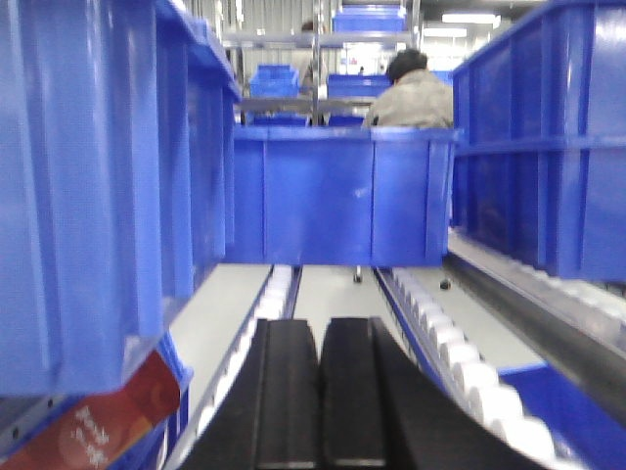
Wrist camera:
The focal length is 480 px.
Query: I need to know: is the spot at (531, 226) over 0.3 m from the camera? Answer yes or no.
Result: yes
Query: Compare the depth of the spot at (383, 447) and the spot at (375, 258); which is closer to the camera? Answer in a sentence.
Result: I'd say the spot at (383, 447).
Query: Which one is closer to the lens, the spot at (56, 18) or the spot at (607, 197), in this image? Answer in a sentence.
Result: That's the spot at (56, 18).
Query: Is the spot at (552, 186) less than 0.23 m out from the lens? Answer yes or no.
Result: no
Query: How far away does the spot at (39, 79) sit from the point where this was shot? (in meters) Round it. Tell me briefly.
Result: 0.19 m or so.
